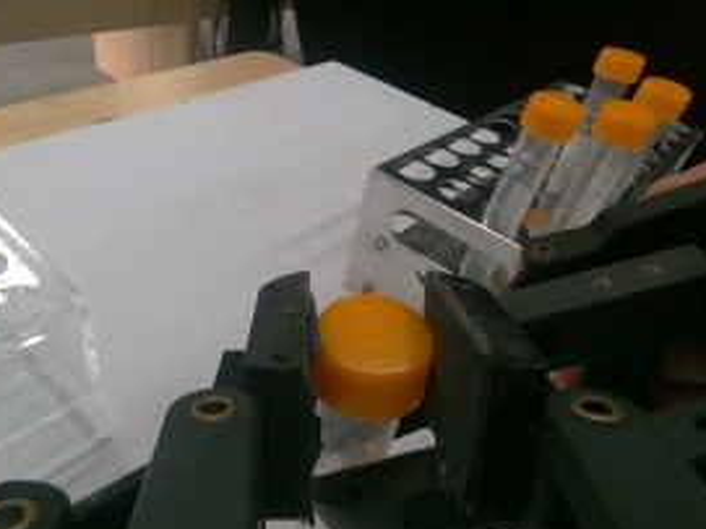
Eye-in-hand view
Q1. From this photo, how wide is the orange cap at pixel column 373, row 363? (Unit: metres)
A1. 0.017 m

